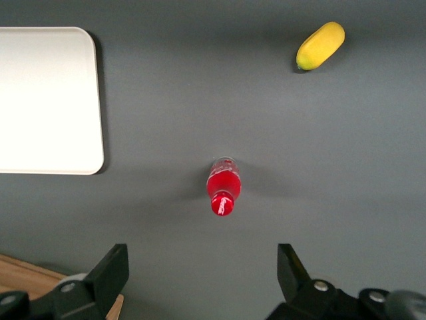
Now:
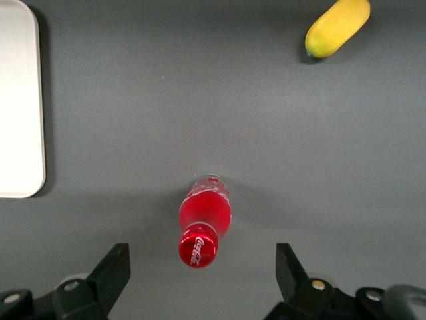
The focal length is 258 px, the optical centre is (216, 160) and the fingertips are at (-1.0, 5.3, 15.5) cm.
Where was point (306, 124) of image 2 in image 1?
[297, 119]
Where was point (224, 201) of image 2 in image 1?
[236, 177]
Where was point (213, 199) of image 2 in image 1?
[229, 176]
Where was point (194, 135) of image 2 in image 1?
[213, 127]
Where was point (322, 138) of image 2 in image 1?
[309, 130]
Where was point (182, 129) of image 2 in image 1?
[203, 123]
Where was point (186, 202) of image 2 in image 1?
[212, 178]
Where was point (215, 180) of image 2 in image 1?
[229, 161]
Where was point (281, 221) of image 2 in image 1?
[278, 191]
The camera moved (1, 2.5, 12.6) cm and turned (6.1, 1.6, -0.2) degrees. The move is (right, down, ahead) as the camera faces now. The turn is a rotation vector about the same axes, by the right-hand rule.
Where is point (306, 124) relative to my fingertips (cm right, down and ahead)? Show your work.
Match in image 1: (297, 119)
Lens distortion: small
Corrected for the turn = (297, 119) rotated by (-6.1, -1.6, 0.2) degrees = (288, 147)
Shift in y = 147 - 124 = 23 px
Pixels from centre = 147 - 160 = -13 px
Depth = (focal length * move down - pixels from centre * move ahead) / shift = (258 * 2.5 - (-13) * 12.6) / 23 = (645 - (-163.8)) / 23 = 808.8 / 23 = 35.2 cm
Right of the camera = (x - centre x) * depth / focal length = (306 - 216) * 35.2 / 258 = 12.3 cm
Down from the camera = (y - centre y) * depth / focal length = (124 - 160) * 35.2 / 258 = -4.9 cm
Offset = (right, down, depth) - fingertips = (12.3, -4.9, 35.2) - (-1.0, 5.3, 15.5) = (13.3, -10.2, 19.7) cm
Between the fingers? no
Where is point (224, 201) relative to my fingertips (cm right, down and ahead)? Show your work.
Match in image 1: (236, 177)
Lens distortion: small
Corrected for the turn = (236, 177) rotated by (-6.1, -1.6, 0.2) degrees = (229, 205)
Shift in x = 229 - 224 = 5 px, too small to triangulate
Depth ~ 24.6 cm
Right of the camera = (x - centre x) * depth / focal length = (224 - 216) * 24.6 / 258 = 0.8 cm
Down from the camera = (y - centre y) * depth / focal length = (201 - 160) * 24.6 / 258 = 3.9 cm
Offset = (right, down, depth) - fingertips = (0.8, 3.9, 24.6) - (-1.0, 5.3, 15.5) = (1.8, -1.4, 9.1) cm
Between the fingers? no
